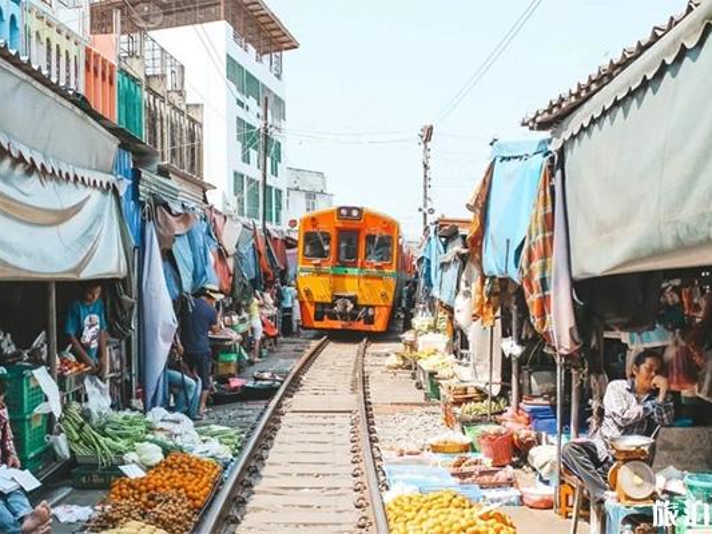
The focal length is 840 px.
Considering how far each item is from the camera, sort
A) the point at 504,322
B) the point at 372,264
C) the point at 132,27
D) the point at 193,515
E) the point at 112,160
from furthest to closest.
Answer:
the point at 132,27 → the point at 372,264 → the point at 504,322 → the point at 112,160 → the point at 193,515

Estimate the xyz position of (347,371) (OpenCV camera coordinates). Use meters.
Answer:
(-0.17, 2.24, 17.97)

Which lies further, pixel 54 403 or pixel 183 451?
pixel 183 451

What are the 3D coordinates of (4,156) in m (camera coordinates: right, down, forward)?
(-2.25, -0.71, 5.37)

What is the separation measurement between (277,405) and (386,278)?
1072cm

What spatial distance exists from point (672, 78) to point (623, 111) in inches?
31.2

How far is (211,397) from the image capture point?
45.0 ft

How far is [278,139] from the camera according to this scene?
160 ft

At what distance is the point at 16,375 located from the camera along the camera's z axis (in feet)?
23.6

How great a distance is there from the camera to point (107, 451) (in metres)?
8.17

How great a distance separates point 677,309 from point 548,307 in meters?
1.58

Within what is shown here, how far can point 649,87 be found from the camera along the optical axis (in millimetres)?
4197

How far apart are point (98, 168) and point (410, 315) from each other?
23.6m

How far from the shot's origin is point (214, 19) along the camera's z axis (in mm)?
40442

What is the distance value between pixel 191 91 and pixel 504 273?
109ft

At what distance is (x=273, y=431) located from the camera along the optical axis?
11170 mm

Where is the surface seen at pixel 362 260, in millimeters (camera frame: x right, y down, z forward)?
(184, -165, 23190)

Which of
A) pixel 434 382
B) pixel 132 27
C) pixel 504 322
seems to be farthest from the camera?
pixel 132 27

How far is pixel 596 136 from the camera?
17.1 feet

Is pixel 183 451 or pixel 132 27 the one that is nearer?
pixel 183 451

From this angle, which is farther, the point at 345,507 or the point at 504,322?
the point at 504,322

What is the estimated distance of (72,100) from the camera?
7.41 metres

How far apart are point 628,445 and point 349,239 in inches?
708
